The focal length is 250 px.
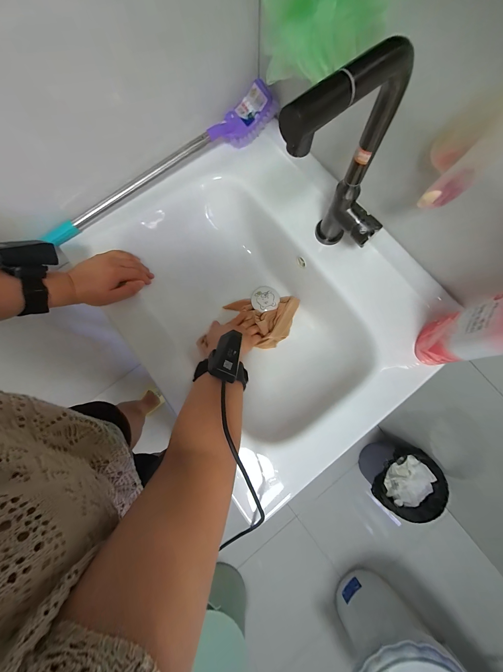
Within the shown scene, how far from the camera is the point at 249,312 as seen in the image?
1.853 ft

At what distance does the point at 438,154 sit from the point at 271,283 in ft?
1.12

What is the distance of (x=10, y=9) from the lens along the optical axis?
10.82 inches

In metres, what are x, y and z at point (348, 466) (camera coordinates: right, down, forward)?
(0.521, 0.699, 1.317)

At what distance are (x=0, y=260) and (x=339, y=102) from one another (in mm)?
412

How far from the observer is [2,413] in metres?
0.21

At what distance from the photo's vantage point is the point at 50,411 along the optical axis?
0.816ft

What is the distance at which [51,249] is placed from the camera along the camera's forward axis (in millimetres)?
353

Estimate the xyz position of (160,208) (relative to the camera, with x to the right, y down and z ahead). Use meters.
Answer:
(-0.183, -0.255, 0.491)

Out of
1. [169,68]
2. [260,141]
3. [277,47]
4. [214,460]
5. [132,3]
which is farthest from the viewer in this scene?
[260,141]

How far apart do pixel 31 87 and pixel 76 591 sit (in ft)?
1.86

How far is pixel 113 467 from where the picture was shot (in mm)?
305

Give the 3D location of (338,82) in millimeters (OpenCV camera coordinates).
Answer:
(61, -177, 171)

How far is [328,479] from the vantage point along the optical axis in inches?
54.95

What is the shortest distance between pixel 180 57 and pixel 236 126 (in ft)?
0.42

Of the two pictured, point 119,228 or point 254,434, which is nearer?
point 254,434

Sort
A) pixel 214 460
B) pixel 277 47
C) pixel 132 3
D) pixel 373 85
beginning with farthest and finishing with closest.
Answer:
1. pixel 132 3
2. pixel 277 47
3. pixel 214 460
4. pixel 373 85

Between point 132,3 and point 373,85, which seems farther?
point 132,3

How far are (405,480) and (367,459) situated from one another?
175mm

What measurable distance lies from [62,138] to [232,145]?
0.971ft

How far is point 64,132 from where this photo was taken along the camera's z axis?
0.40 m

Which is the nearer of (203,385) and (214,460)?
(214,460)

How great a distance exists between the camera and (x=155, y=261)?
0.52 m
